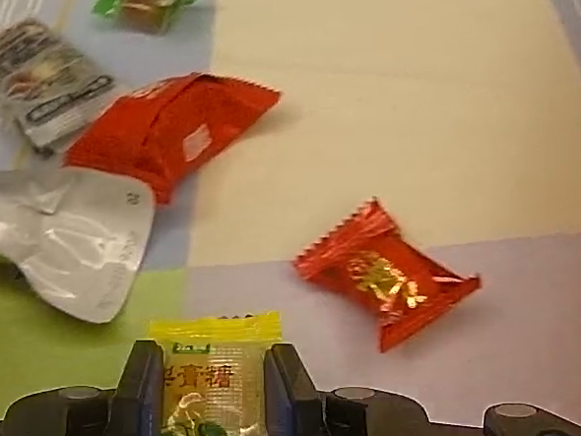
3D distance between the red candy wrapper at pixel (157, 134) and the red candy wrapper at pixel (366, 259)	81 millimetres
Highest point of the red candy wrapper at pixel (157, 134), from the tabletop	26 millimetres
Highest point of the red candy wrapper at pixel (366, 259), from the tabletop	19 millimetres
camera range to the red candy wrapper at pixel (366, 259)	207 millimetres
